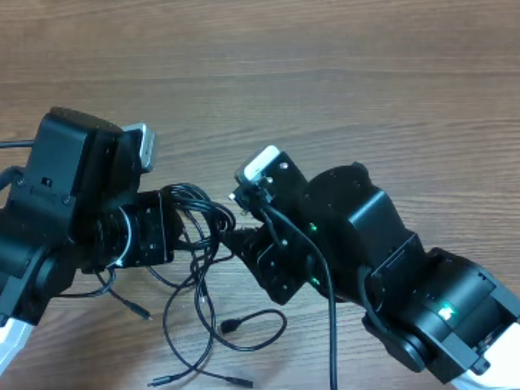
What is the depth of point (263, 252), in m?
0.577
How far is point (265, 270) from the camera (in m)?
0.581
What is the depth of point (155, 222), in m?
0.567
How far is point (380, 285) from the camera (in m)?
0.485
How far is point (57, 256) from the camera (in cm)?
43.1
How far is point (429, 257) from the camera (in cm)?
50.5
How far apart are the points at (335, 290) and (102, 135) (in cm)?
23.0
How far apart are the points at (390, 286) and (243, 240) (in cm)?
15.4
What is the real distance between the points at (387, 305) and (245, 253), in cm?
14.6
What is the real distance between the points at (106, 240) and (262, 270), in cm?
14.2
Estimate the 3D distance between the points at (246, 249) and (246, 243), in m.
0.007
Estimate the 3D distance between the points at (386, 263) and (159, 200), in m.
0.198
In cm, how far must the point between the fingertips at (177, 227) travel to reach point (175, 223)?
1.7
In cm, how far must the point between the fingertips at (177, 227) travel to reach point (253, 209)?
8.0
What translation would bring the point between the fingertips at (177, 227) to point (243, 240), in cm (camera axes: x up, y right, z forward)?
-1.1, 6.4, -7.2
